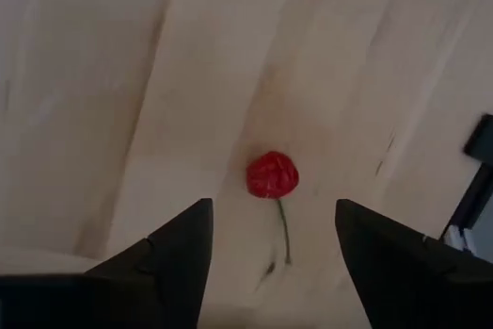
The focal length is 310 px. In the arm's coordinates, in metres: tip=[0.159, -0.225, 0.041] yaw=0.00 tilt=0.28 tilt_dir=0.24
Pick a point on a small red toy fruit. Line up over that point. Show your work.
Small red toy fruit: pixel (272, 174)
Spot straight below the gripper: (243, 175)
Gap right in the image ≈ 0.013 m
Gap up in the image ≈ 0.001 m
Image right, in the arm's axes = (cos(yaw), sin(yaw)) = (cos(0.00), sin(0.00)) = (1.000, 0.000)
Image up, in the arm's axes = (-sin(yaw), cos(yaw)) = (0.000, 1.000)
Move = gap right * image right + gap up * image up = 0.013 * (1.000, 0.000) + 0.001 * (0.000, 1.000) = (0.013, 0.001) m
New position = tip + move = (0.159, -0.225) + (0.013, 0.001) = (0.172, -0.224) m
Length of the move = sqrt(0.013^2 + 0.001^2) = 0.013 m
Lined up already (within 0.02 m)? 0.013 < 0.02, so yes
